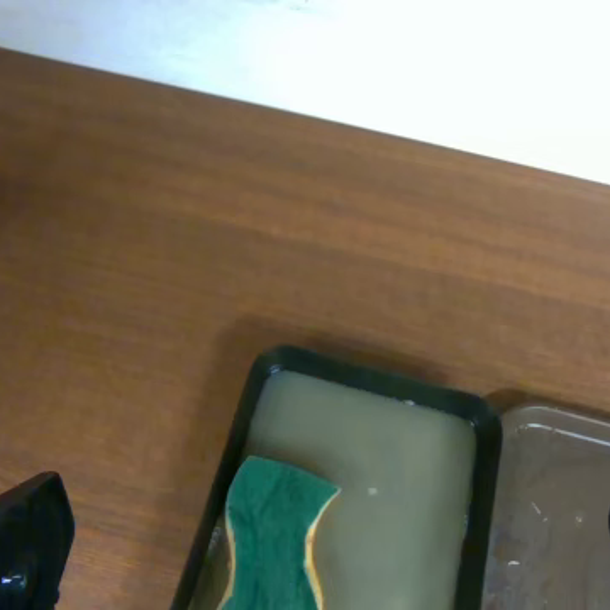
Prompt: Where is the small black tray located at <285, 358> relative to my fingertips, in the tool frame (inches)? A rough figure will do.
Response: You'd move 2 inches left, 6 inches down and 12 inches forward.

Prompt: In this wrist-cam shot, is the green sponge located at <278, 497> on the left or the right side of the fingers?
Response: My answer: left.

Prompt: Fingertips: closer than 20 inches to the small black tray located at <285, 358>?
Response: yes

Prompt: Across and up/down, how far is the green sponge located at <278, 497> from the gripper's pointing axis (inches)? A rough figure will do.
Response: In the tool frame, pointing the fingers straight at the green sponge located at <278, 497> calls for a shift of 2 inches left and 8 inches down.

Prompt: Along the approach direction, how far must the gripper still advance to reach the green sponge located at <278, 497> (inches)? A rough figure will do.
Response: That'd be 8 inches.

